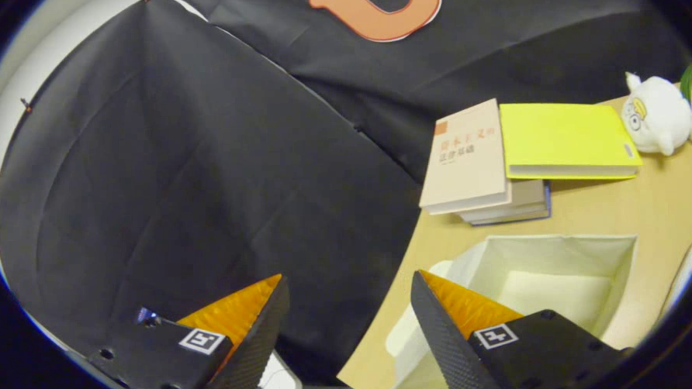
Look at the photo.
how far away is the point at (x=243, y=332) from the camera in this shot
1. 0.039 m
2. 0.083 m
2
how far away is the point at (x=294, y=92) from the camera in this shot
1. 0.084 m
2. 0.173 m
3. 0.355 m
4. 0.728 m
4
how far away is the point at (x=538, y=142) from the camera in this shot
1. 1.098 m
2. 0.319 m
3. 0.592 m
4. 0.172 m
2
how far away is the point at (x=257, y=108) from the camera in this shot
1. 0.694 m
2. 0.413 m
1
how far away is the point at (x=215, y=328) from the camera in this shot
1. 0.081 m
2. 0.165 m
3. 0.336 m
1
